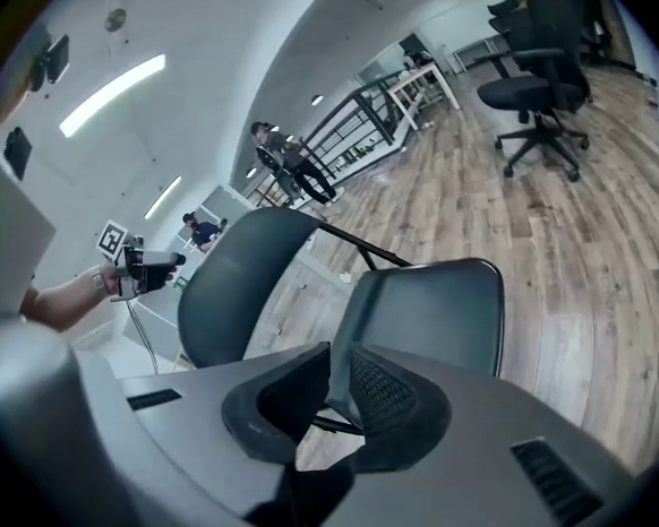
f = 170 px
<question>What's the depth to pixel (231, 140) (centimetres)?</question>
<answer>roughly 295.2 cm</answer>
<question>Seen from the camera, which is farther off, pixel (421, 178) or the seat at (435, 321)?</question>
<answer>pixel (421, 178)</answer>
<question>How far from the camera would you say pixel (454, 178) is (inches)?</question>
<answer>roughly 38.5 in</answer>
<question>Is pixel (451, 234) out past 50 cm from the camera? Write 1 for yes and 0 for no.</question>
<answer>1</answer>
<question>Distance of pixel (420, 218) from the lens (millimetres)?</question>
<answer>roughly 1028 mm</answer>
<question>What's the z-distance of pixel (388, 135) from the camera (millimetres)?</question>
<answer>roughly 1961 mm</answer>
